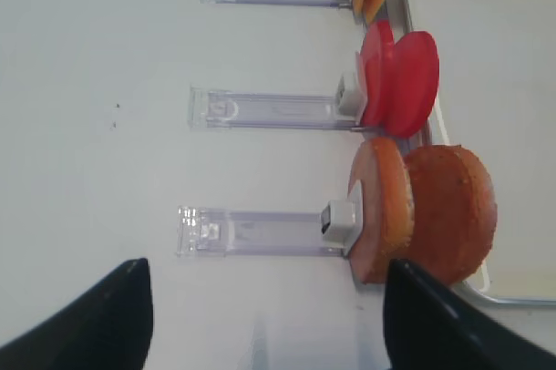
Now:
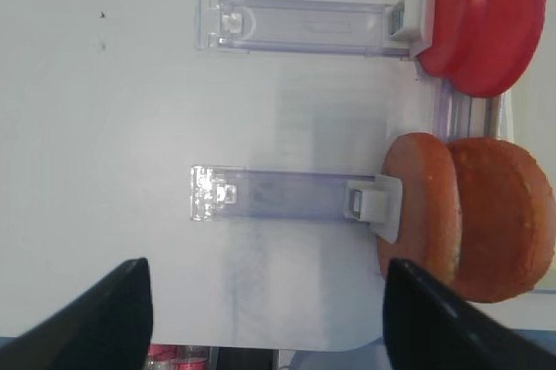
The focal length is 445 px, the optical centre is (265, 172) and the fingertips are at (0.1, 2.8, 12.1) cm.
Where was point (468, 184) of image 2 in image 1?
[417, 183]
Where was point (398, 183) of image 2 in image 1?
[358, 185]
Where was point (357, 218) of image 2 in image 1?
[328, 230]
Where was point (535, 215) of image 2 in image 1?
[469, 170]
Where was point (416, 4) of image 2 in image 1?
[351, 77]
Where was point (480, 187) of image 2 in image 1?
[426, 178]
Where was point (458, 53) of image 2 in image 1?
[385, 94]
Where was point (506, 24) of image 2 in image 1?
[414, 71]
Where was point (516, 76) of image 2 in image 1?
[430, 105]
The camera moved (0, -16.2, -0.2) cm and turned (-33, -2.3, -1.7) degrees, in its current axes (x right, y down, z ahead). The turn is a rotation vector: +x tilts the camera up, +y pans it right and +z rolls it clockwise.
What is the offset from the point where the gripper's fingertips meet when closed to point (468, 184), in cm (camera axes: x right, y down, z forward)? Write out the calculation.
Match in image 1: (417, 183)
Lens distortion: small
Corrected for the turn = (417, 183) rotated by (33, 2.3, 1.7) degrees = (470, -98)
Shift in y = -98 - 184 = -282 px
Pixels from centre = -98 - 172 = -270 px
Depth = (focal length · move down - pixels from centre · move ahead) / shift = (445 · (-16.2) - (-270) · (-0.2)) / (-282) = (-7209 - 54) / (-282) = -7263 / (-282) = 25.8 cm
Right of the camera = (x - centre x) · depth / focal length = (468 - 265) · 25.8 / 445 = 11.8 cm
Down from the camera = (y - centre y) · depth / focal length = (184 - 172) · 25.8 / 445 = 0.7 cm
From the fingertips = (right, down, depth) - fingertips = (11.8, 0.7, 25.8) - (0.1, 2.8, 12.1) = (11.7, -2.1, 13.7) cm
Between the fingers? no
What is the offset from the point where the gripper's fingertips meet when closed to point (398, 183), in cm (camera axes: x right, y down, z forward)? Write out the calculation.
Match in image 1: (358, 185)
Lens distortion: small
Corrected for the turn = (358, 185) rotated by (33, 2.3, 1.7) degrees = (399, -96)
Shift in y = -96 - 183 = -279 px
Pixels from centre = -96 - 172 = -268 px
Depth = (focal length · move down - pixels from centre · move ahead) / shift = (445 · (-16.2) - (-268) · (-0.2)) / (-279) = (-7209 - 53.6) / (-279) = -7262.6 / (-279) = 26.0 cm
Right of the camera = (x - centre x) · depth / focal length = (398 - 265) · 26.0 / 445 = 7.8 cm
Down from the camera = (y - centre y) · depth / focal length = (183 - 172) · 26.0 / 445 = 0.6 cm
From the fingertips = (right, down, depth) - fingertips = (7.8, 0.6, 26.0) - (0.1, 2.8, 12.1) = (7.7, -2.2, 13.9) cm
Between the fingers? no
